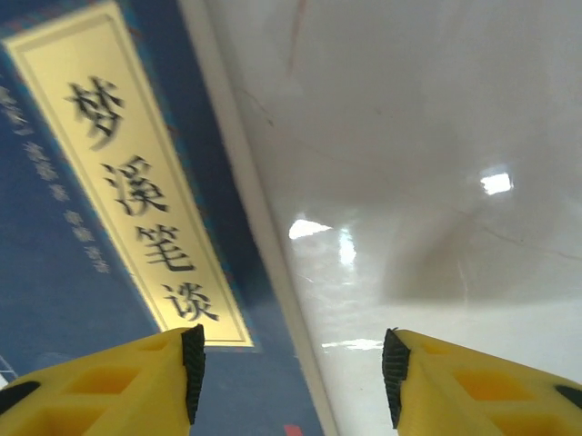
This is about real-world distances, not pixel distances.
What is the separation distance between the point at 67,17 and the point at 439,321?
0.12 m

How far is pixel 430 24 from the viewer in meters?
0.07

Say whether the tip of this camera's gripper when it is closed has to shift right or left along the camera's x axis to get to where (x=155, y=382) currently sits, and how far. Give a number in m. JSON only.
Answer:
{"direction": "left", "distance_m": 0.025}

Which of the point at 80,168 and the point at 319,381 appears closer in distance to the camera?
the point at 80,168

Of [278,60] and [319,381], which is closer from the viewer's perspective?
[278,60]

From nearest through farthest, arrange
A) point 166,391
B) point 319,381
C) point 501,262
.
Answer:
point 166,391, point 501,262, point 319,381

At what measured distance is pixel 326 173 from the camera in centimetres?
8.9

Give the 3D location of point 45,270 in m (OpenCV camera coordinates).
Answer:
(-0.080, 0.017, 0.117)

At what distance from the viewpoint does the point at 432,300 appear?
0.335 feet

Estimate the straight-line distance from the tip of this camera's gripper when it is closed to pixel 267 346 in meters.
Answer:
0.03

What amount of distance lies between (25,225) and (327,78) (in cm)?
10.1

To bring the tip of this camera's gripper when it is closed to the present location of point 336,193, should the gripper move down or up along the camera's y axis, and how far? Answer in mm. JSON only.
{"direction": "up", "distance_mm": 40}

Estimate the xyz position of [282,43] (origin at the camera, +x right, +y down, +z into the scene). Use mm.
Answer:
(-1, -38, 76)

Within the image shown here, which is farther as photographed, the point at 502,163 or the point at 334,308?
the point at 334,308

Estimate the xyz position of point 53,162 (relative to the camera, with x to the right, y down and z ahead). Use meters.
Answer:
(-0.065, -0.015, 0.097)

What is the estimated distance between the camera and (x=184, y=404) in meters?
0.08

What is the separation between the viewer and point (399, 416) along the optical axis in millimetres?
82

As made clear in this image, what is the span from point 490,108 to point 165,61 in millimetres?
72

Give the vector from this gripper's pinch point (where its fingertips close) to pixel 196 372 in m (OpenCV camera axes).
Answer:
(-0.024, 0.005, -0.006)

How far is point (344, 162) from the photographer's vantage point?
3.41 inches

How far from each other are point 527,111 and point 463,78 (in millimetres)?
16

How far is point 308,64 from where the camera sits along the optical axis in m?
0.08

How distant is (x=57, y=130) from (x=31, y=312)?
0.08 m

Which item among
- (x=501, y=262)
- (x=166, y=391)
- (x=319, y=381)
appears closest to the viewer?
(x=166, y=391)

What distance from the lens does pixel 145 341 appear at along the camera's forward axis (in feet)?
0.27

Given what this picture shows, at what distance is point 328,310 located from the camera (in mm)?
110

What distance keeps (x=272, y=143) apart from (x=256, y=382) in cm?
9.0
